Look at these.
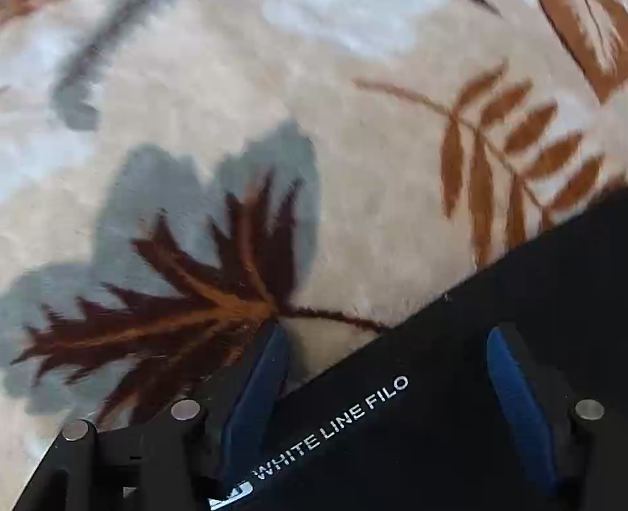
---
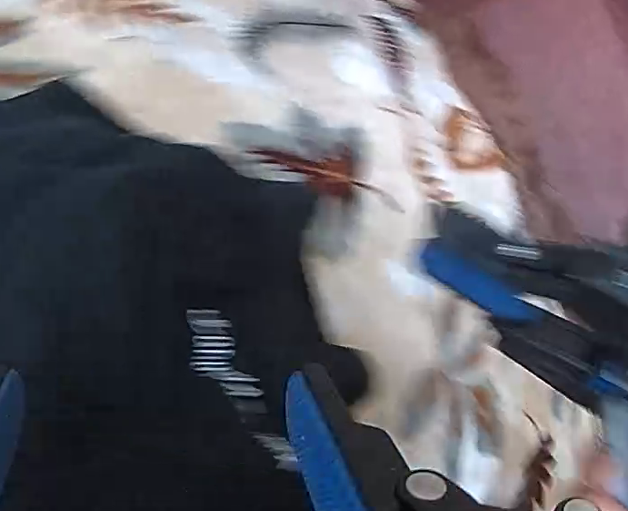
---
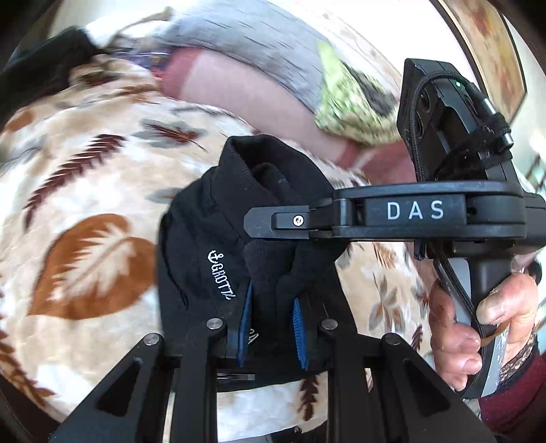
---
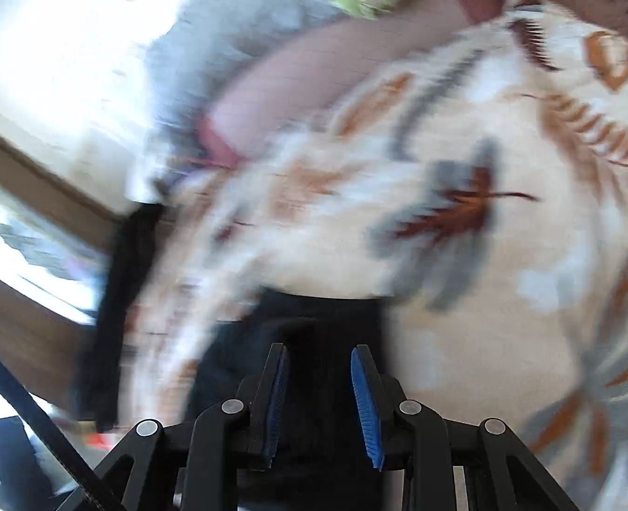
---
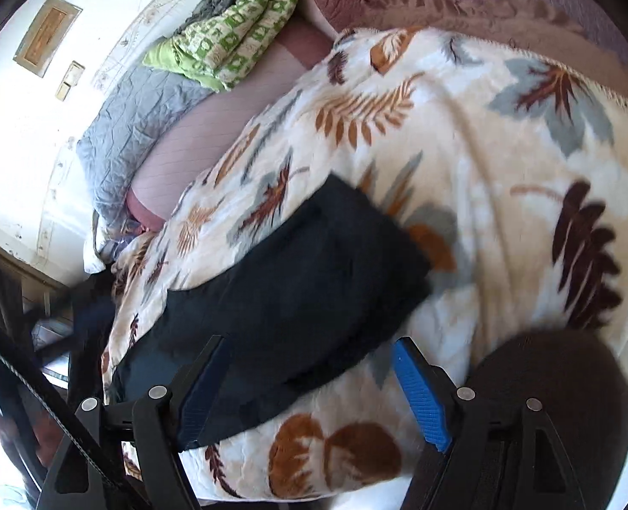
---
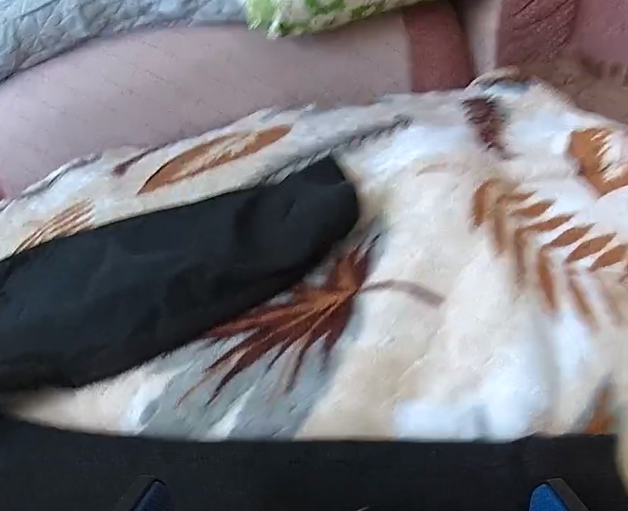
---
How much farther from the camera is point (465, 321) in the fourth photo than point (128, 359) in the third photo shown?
111 mm.
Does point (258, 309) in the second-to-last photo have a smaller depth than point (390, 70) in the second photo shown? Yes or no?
Yes.
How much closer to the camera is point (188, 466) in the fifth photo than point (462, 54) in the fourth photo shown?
114 mm.
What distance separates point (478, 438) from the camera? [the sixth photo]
131 mm.
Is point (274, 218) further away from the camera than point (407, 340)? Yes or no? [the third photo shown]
No.
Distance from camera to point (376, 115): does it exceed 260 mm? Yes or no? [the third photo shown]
Yes.
